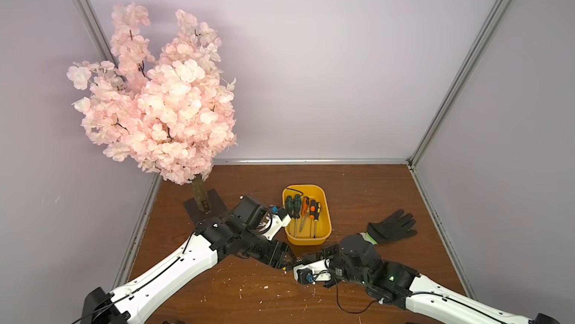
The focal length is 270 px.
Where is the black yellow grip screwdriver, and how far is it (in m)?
(318, 205), 1.041 m
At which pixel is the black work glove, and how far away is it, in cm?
(398, 225), 100.2 cm
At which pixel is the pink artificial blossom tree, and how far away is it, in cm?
(169, 113), 59.1 cm
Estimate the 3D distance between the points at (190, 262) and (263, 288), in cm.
44.9
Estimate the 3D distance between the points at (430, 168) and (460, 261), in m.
0.424
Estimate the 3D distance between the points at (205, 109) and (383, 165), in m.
0.930
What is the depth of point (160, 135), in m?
0.620
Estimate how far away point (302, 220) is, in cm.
102.6
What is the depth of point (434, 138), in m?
1.114
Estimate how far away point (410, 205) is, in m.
1.097
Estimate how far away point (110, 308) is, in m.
0.454
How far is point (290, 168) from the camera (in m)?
1.218
